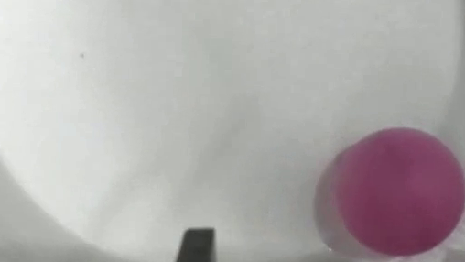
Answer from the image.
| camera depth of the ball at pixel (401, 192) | 0.21 m. |
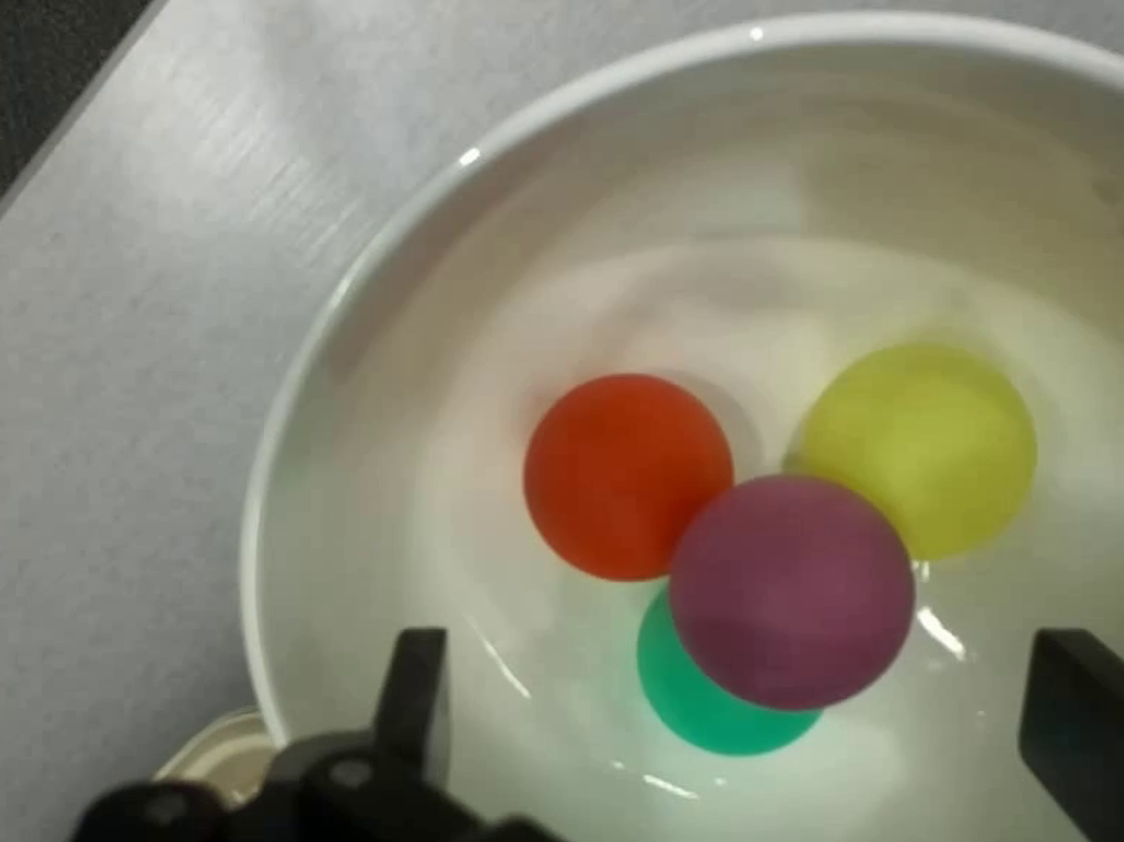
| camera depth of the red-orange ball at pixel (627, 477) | 0.20 m. |
